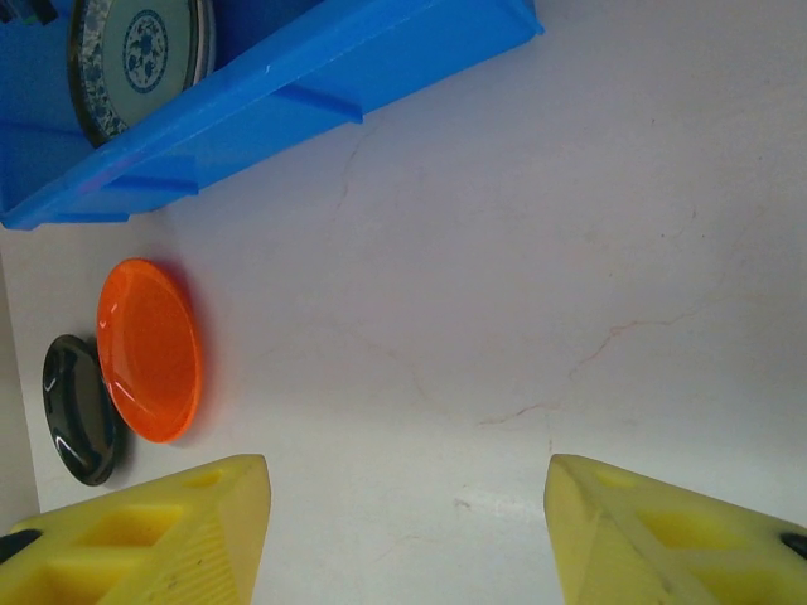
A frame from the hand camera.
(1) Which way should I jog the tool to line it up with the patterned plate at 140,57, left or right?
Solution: left
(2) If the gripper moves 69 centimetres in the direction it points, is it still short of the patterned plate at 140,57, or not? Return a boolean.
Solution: false
